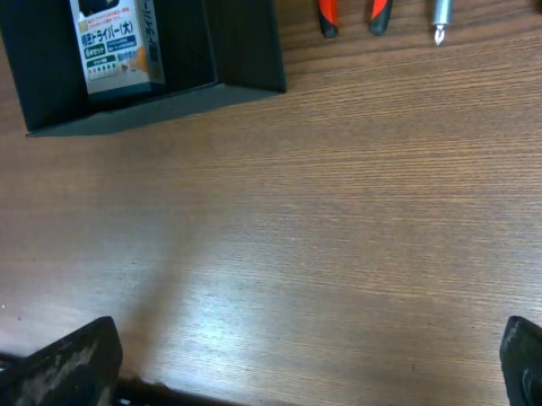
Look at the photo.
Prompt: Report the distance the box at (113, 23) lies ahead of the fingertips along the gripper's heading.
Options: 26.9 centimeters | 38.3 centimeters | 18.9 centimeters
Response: 26.9 centimeters

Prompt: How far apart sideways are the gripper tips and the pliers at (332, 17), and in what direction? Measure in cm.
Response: right: 1.1 centimeters

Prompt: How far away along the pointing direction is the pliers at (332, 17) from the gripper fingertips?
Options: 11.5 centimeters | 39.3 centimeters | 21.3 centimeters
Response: 21.3 centimeters

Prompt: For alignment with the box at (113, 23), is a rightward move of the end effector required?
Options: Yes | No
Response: No

